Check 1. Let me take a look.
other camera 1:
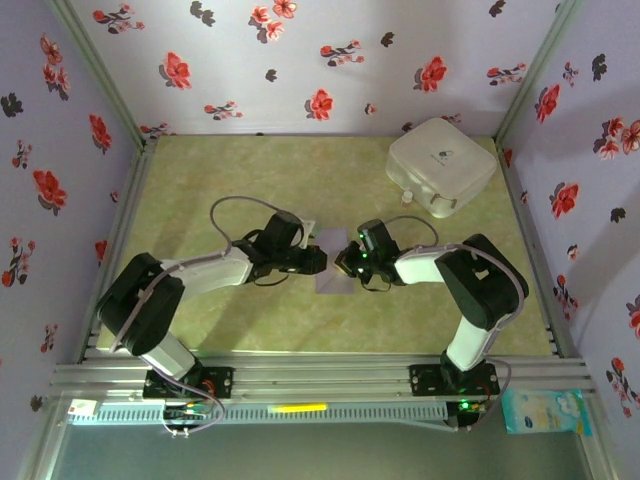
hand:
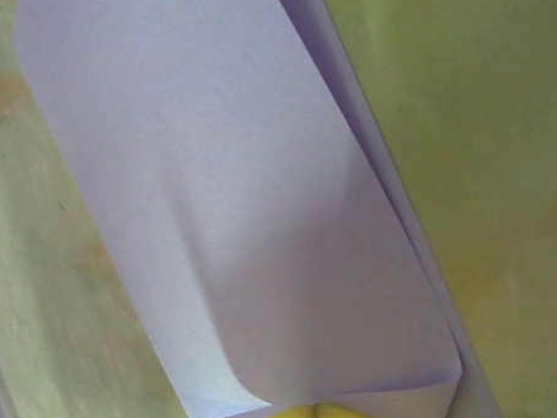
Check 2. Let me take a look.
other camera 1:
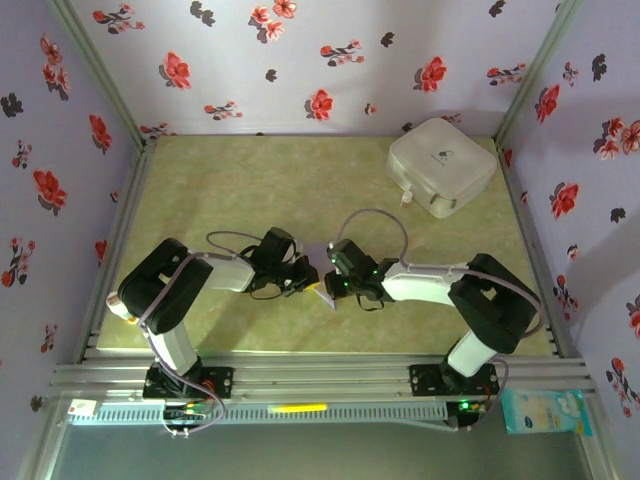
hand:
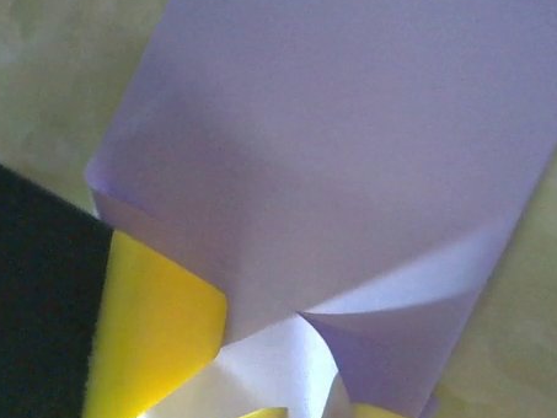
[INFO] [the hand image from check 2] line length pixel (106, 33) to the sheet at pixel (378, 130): 7.9 cm
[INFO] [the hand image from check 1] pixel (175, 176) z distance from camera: 10.8 cm
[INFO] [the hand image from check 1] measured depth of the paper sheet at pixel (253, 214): 9.0 cm
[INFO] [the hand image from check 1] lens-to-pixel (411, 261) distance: 6.7 cm
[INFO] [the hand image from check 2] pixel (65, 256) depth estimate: 7.3 cm
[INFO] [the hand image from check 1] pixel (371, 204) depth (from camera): 6.9 cm
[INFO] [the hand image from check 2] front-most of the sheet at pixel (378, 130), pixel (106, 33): The sheet at pixel (378, 130)
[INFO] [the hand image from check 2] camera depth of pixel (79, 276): 7.4 cm
